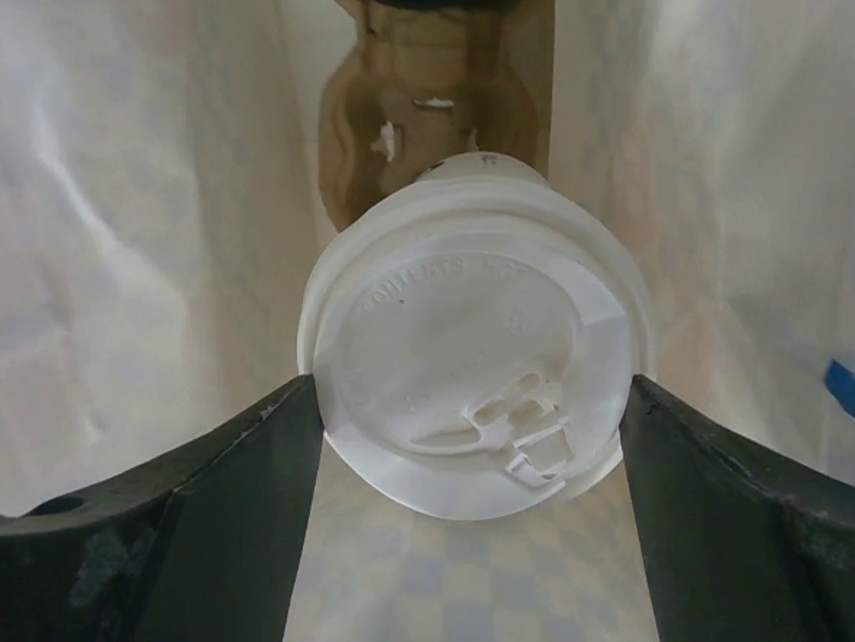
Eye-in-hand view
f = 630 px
Jaw opening for the white lid at (474, 341), in centimeters? Leave out the unit.
8.1

distance from camera to the white lid at (474, 341), in centimeters? Leave out the unit.
14.1

